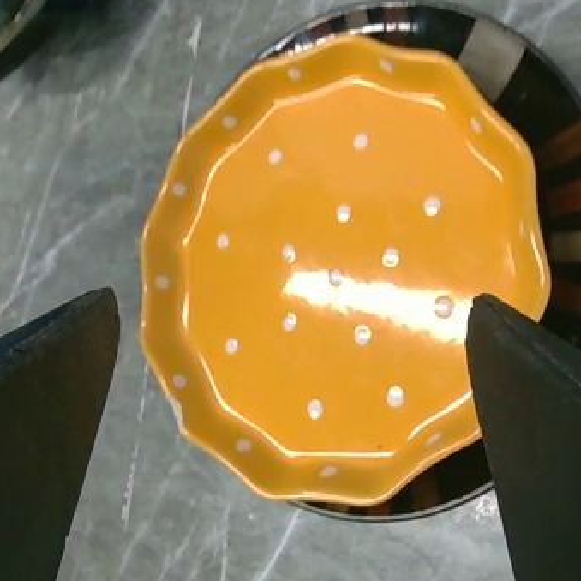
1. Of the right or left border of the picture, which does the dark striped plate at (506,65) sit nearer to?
right
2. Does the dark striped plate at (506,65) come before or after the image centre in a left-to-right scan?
after
